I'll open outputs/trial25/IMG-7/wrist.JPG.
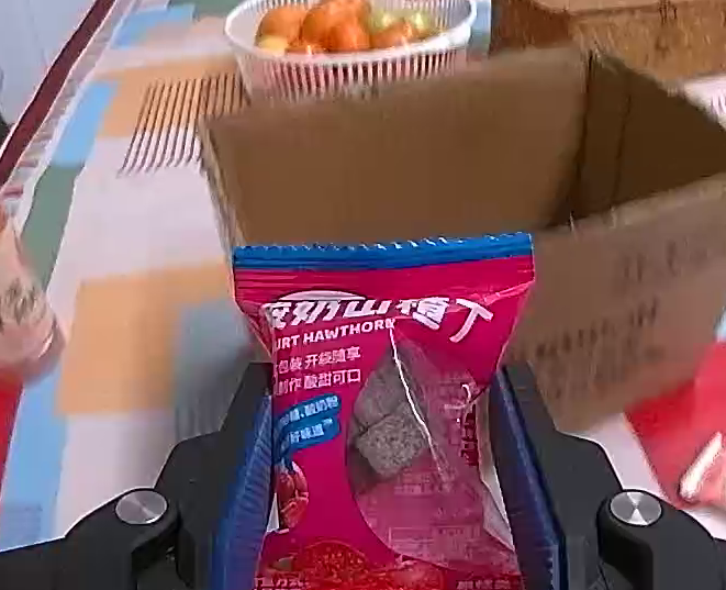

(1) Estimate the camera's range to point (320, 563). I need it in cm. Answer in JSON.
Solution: {"value_cm": 10.6}
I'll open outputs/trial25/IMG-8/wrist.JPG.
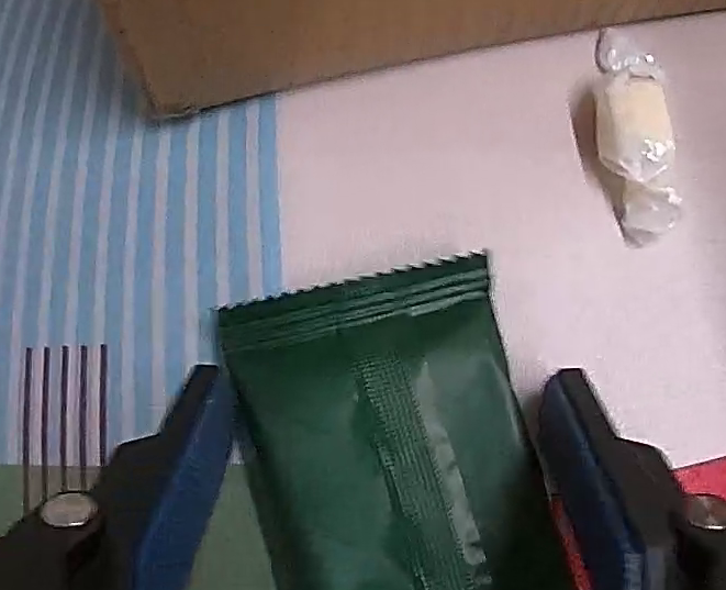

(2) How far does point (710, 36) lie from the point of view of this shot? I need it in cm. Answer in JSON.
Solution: {"value_cm": 15.5}
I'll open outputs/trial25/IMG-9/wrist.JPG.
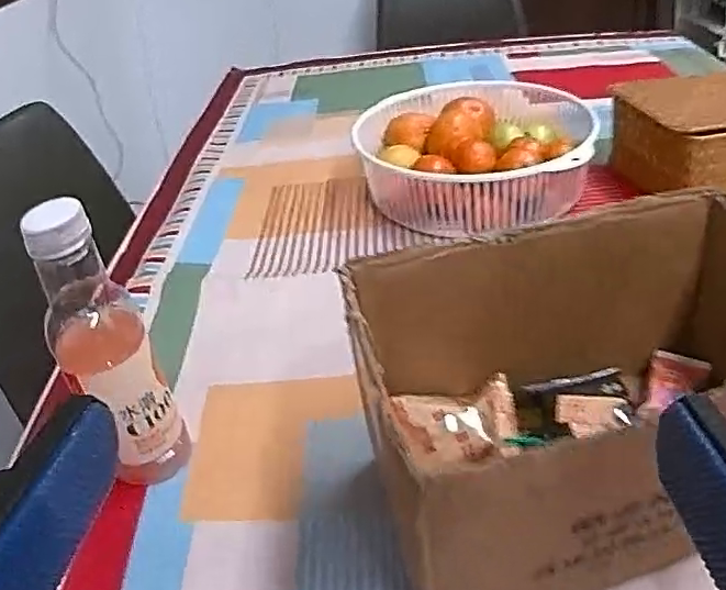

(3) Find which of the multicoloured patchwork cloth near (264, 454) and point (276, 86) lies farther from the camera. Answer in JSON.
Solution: {"value": "point (276, 86)"}
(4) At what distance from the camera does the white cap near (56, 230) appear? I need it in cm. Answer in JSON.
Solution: {"value_cm": 34.1}
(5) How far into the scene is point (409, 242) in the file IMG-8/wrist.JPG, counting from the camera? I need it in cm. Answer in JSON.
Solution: {"value_cm": 13.8}
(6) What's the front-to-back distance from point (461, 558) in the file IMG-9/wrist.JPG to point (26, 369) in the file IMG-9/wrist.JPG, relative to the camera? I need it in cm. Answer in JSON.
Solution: {"value_cm": 51.8}
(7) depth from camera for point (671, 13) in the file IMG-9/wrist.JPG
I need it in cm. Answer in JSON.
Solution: {"value_cm": 217.4}
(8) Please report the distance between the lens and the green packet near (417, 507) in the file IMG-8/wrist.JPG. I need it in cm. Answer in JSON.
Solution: {"value_cm": 11.2}
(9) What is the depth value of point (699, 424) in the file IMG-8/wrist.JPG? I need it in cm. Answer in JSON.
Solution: {"value_cm": 12.4}
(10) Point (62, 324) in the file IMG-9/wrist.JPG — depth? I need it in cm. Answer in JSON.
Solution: {"value_cm": 37.1}
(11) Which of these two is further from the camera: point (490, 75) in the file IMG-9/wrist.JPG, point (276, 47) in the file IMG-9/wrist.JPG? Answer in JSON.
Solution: {"value": "point (276, 47) in the file IMG-9/wrist.JPG"}
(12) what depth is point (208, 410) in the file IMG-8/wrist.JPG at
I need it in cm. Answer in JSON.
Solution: {"value_cm": 10.9}
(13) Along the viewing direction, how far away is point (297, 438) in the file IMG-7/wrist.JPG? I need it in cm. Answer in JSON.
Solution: {"value_cm": 11.1}
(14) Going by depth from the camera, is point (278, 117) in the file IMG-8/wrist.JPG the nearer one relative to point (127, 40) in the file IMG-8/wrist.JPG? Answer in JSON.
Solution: {"value": false}
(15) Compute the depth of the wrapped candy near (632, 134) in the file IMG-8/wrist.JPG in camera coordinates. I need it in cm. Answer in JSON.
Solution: {"value_cm": 13.5}
